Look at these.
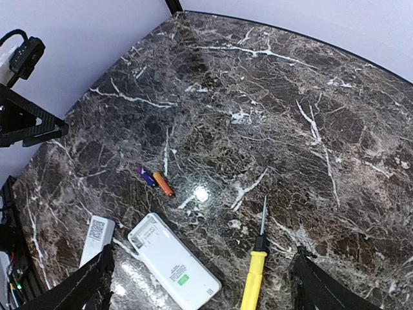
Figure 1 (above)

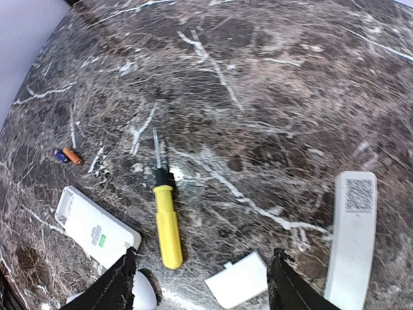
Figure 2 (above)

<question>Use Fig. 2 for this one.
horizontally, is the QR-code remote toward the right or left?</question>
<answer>right</answer>
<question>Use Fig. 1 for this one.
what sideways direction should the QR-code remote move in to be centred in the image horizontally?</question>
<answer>right</answer>
